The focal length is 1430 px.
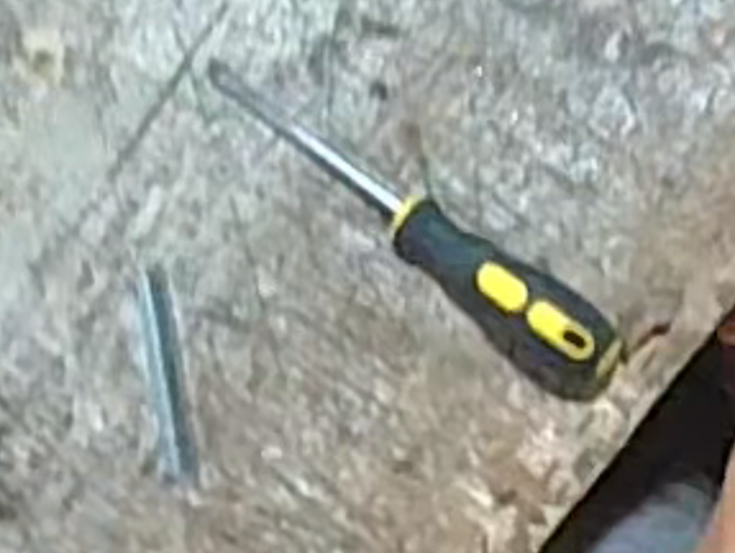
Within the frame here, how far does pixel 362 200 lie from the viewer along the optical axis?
1.824 ft

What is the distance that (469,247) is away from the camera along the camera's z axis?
537 mm

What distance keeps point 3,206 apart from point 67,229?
0.03m

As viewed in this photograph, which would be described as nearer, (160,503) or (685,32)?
(685,32)

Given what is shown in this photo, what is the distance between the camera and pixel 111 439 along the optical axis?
586 mm

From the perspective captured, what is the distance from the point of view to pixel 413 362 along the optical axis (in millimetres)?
558

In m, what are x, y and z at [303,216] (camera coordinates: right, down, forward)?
(-0.025, -0.024, 0.564)

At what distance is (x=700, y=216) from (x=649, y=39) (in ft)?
0.23

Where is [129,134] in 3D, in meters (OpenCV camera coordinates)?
(-0.095, -0.057, 0.575)

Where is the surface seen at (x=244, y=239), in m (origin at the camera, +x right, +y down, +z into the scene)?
(-0.049, -0.015, 0.570)

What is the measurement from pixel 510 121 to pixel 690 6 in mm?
79

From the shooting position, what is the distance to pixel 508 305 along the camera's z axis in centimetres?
52.4

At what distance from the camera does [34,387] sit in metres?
0.59

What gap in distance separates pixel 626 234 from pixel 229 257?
15.7 cm

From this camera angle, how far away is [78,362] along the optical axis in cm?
58.6

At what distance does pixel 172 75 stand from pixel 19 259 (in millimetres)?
99

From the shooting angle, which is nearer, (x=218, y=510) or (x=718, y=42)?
(x=718, y=42)

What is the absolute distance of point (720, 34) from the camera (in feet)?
1.72

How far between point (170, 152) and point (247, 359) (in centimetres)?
8.8

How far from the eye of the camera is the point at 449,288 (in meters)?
0.55
